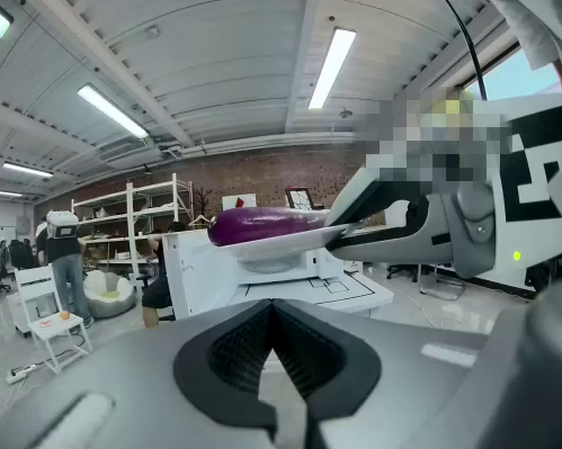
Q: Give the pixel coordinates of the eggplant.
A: 266,224
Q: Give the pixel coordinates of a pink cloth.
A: I'd need a view that shows the pink cloth, and this one doesn't.
